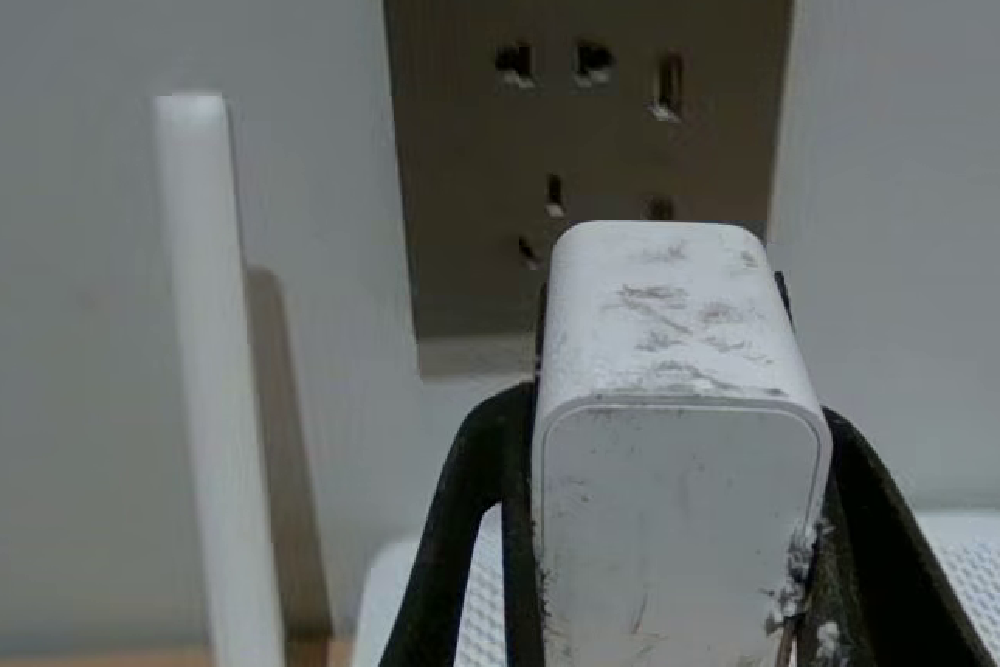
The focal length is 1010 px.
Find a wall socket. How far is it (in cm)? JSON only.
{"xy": [586, 65], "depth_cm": 20.9}
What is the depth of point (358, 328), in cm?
24.9
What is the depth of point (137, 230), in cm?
23.0
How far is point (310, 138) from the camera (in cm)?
22.2
